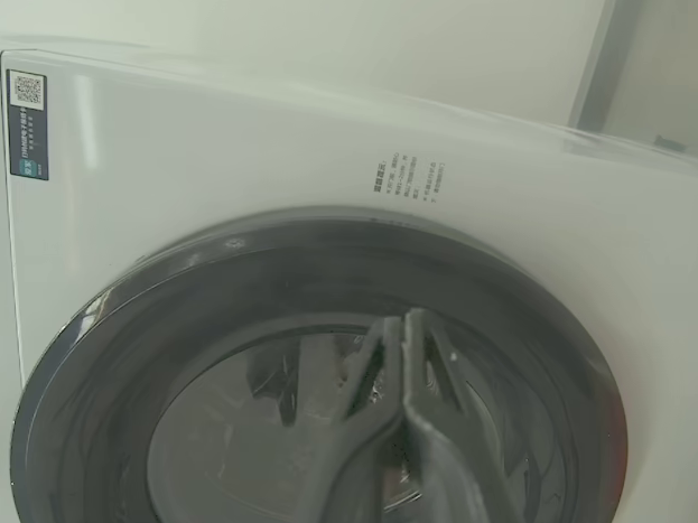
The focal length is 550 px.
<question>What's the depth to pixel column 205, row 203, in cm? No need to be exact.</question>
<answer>37 cm from the camera.</answer>
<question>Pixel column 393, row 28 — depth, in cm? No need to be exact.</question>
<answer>89 cm or so.</answer>
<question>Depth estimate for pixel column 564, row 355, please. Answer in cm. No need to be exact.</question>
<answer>38 cm from the camera.</answer>
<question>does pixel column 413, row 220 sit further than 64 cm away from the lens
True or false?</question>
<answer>false</answer>
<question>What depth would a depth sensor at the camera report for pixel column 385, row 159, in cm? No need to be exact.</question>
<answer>36 cm from the camera.</answer>
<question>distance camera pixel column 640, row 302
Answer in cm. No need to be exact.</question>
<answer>It's about 41 cm away.</answer>
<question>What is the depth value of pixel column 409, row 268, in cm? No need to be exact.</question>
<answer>35 cm from the camera.</answer>
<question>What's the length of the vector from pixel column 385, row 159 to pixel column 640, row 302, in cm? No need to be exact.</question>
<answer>My estimate is 23 cm.</answer>
